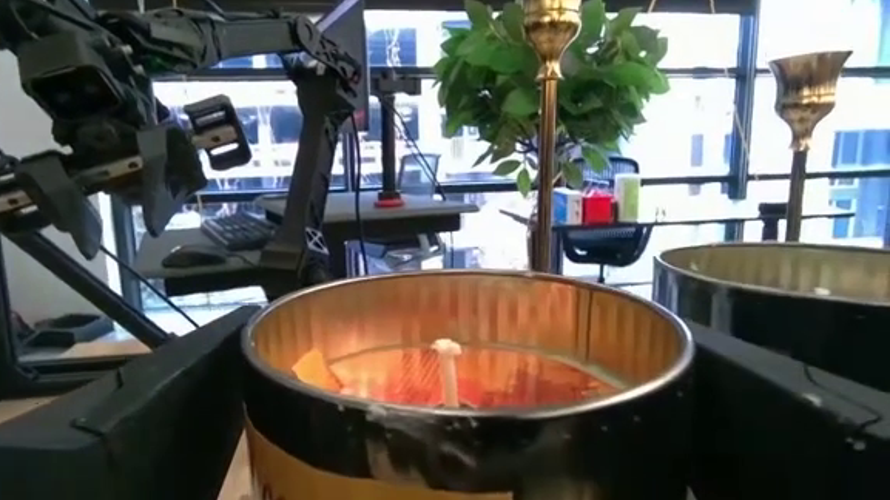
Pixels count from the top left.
What's the approach-axis offset to the shiny gold candle stick holder at pixel (805,73) from the fingertips (inches)? Answer in a sentence.
=> The approach-axis offset between the TCP and the shiny gold candle stick holder at pixel (805,73) is 5.6 inches.
The shiny gold candle stick holder at pixel (805,73) is to the right of the end effector, true?
=> Yes
What up/down adjustment of the end effector, in its own frame, centers it on the shiny gold candle stick holder at pixel (805,73) (inches)? Answer in a sentence.
=> On the wrist cam picture, the shiny gold candle stick holder at pixel (805,73) is away from where the fingers aim, vertically, by 1.8 inches up.
